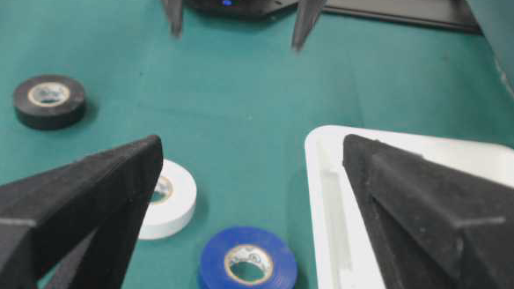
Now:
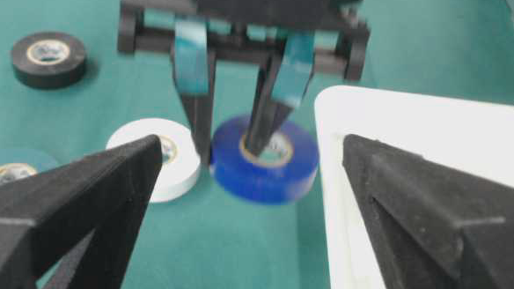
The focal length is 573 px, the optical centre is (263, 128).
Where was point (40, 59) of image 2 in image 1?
[41, 101]
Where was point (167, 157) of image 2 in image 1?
[163, 195]
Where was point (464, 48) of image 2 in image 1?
[449, 89]
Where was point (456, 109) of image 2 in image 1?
[441, 148]
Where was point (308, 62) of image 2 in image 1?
moved
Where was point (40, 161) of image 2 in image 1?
hidden
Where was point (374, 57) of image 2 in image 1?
[362, 98]
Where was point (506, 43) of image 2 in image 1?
[489, 84]
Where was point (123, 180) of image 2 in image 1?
on the gripper
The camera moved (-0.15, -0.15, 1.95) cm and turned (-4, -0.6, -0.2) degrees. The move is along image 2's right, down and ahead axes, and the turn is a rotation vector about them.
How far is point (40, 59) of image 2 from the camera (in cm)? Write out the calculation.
Match in image 1: (41, 101)
Lens distortion: small
Without the rotation = (41, 101) rotated by (4, 0.6, 0.2) degrees = (47, 60)
Disparity in x = 47 - 40 = 7 px, too small to triangulate
Depth: about 51.5 cm
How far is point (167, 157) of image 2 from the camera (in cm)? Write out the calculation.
Match in image 1: (163, 195)
Lens distortion: small
Without the rotation = (163, 195) rotated by (4, 0.6, 0.2) degrees = (170, 154)
Disparity in x = 170 - 167 = 3 px, too small to triangulate
Depth: about 46.6 cm
